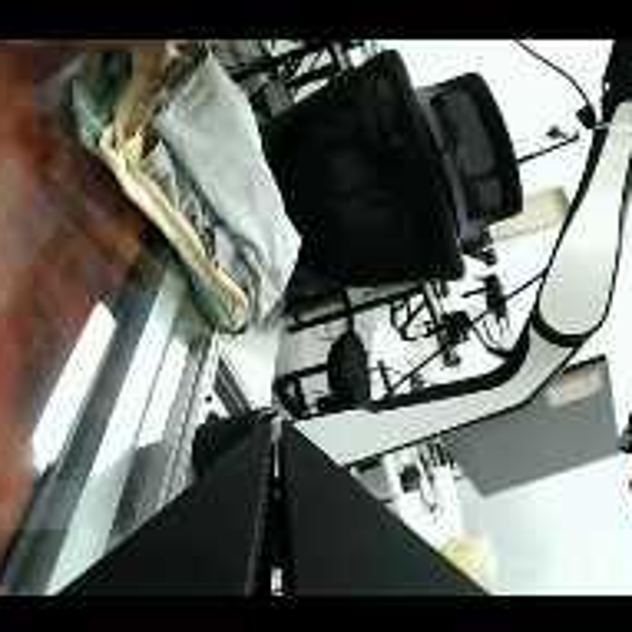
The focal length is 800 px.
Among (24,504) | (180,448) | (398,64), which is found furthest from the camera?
(398,64)

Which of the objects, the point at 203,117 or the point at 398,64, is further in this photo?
the point at 398,64

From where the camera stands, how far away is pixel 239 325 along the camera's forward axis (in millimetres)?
990

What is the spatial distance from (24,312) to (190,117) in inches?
11.14

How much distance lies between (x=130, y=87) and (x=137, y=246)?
0.162 meters

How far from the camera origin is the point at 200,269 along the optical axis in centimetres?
90.0

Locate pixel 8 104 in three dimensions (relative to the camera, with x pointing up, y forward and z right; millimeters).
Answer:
(182, 669, -263)

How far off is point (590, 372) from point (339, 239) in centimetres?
59.5

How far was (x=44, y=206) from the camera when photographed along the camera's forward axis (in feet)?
2.237

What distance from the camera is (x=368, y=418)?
82.6 cm

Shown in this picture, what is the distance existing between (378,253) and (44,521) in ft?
4.134

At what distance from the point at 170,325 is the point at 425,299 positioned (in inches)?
99.32

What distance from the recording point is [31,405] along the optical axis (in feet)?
1.945

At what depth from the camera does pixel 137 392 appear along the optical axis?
0.745 m

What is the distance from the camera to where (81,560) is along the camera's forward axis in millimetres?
594

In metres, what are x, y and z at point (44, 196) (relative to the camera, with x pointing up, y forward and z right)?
(0.105, 0.687, -0.238)

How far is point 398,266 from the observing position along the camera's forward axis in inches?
68.70

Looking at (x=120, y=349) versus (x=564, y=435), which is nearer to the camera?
(x=120, y=349)

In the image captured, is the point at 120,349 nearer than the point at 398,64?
Yes

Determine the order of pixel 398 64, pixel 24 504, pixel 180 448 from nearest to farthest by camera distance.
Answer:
pixel 24 504, pixel 180 448, pixel 398 64

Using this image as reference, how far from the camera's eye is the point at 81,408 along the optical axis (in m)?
0.657

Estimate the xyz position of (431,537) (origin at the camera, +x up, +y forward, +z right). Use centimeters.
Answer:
(-51.0, 183.2, 26.6)

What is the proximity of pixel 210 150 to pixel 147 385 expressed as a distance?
24.9 cm
